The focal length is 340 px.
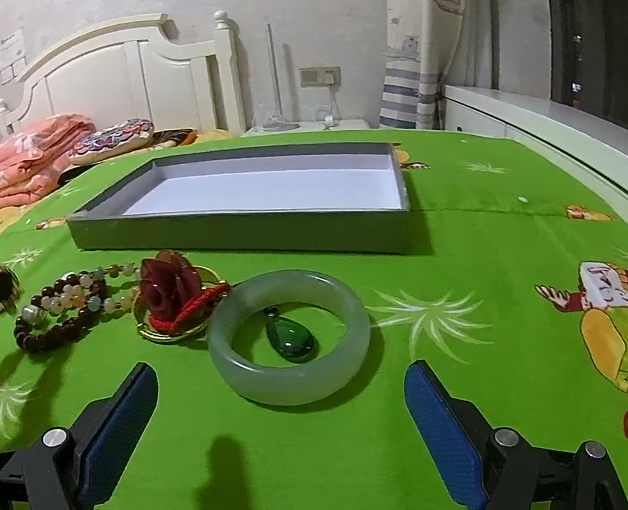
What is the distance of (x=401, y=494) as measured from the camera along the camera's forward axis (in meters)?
0.10

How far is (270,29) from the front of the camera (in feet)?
4.00

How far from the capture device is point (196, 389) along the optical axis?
0.14 metres

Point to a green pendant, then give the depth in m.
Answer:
[293,340], 0.162 m

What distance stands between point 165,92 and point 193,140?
322 millimetres

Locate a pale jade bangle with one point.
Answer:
(224, 355)

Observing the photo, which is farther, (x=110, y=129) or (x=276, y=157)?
(x=110, y=129)

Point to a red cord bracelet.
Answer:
[196,309]

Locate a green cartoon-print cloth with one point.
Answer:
(475, 298)

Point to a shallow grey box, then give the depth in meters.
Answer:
(241, 236), 0.236 meters

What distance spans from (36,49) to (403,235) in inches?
85.16

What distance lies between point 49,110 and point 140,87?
2.033 feet

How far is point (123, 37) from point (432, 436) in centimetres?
176.7

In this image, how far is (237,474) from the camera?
0.11m

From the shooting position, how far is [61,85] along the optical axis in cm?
127.2

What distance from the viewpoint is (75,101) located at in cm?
133.1

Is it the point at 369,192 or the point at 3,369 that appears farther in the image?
the point at 369,192

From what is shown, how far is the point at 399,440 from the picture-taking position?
11.9 cm

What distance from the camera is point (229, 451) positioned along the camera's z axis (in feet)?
0.39

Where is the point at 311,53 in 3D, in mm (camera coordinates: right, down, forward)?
(6, -853, 1279)

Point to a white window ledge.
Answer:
(558,132)

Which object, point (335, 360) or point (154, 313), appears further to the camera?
point (154, 313)

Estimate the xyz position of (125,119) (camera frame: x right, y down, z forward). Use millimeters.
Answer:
(-895, -679, 1407)
